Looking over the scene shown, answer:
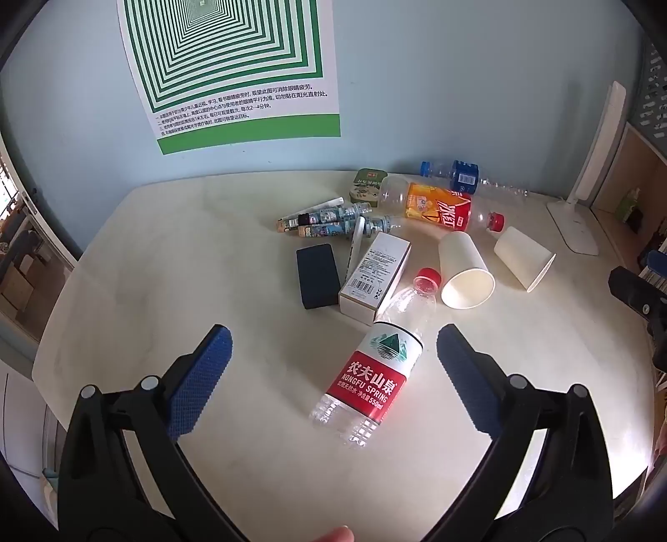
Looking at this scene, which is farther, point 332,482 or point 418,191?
point 418,191

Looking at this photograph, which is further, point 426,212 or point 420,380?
point 426,212

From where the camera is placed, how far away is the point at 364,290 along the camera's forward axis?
11.39 inches

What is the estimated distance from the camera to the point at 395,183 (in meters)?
0.39

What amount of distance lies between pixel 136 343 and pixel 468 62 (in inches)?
29.56

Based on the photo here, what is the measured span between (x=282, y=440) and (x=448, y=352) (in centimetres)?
24.2

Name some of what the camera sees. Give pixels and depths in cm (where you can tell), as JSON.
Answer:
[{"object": "green tub", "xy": [369, 185], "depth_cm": 46.1}, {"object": "clear Nongfu Spring bottle", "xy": [375, 367]}, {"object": "black box", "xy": [316, 274], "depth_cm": 34.5}, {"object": "cream table", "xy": [166, 271], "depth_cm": 40.4}, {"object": "orange-labelled bottle", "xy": [438, 206], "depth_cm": 36.7}, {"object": "white carton", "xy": [375, 274], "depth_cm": 30.1}]

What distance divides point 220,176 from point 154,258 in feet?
0.90

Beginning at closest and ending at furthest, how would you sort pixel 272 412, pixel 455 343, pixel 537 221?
pixel 455 343 → pixel 272 412 → pixel 537 221

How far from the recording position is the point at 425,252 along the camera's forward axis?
0.38 metres

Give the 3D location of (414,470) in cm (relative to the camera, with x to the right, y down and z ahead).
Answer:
(8.7, 22.9, 20.4)

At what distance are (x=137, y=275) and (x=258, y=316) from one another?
11.88 inches

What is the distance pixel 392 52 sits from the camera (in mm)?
333

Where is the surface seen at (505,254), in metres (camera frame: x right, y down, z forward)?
(0.272, -0.013, 0.344)

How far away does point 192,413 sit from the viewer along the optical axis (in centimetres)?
7.0

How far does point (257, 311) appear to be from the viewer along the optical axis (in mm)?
346

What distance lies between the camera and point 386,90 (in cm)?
39.8

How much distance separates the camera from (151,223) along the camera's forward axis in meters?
0.50
